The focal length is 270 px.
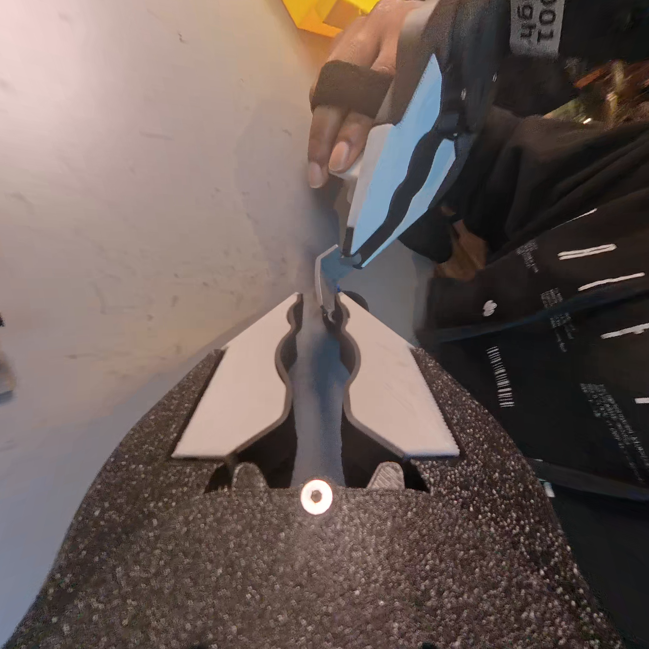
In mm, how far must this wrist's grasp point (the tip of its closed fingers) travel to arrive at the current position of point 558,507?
205

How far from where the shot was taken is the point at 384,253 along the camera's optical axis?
0.29 m

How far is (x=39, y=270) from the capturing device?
0.10 m

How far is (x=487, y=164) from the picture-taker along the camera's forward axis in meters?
0.34

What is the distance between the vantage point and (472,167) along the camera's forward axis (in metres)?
0.35

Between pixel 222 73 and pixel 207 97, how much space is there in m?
0.03

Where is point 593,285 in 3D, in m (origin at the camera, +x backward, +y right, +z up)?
(-0.212, 0.210, 0.030)

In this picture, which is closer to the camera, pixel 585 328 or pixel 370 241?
pixel 370 241

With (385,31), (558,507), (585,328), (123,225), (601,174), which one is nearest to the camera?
(123,225)

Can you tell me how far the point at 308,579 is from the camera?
0.138ft

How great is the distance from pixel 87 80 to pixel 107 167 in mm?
44

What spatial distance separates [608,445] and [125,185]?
31.4 cm

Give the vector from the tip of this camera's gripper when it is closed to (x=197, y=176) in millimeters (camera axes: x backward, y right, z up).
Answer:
(-1, -71, 69)

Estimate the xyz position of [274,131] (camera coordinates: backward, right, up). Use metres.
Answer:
(-0.214, -0.039, 0.151)

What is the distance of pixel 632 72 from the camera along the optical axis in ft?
13.97

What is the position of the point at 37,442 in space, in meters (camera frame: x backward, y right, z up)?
(-0.086, -0.090, -0.037)

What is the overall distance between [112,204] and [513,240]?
0.39 meters

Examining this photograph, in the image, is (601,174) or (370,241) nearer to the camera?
(370,241)

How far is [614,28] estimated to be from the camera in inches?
4.96

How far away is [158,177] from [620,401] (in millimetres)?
306

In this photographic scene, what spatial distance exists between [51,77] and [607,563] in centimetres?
37.5

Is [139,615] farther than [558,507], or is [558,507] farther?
[558,507]

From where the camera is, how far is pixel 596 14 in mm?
127

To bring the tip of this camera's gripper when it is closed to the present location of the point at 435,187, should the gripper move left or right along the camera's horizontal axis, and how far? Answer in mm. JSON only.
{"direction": "right", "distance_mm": 72}

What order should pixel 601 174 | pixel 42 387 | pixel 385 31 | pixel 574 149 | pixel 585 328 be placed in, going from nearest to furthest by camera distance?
1. pixel 42 387
2. pixel 385 31
3. pixel 585 328
4. pixel 601 174
5. pixel 574 149

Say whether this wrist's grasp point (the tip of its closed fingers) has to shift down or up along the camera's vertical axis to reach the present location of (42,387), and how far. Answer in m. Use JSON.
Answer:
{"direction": "down", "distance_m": 0.035}

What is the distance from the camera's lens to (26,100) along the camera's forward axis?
10.7cm
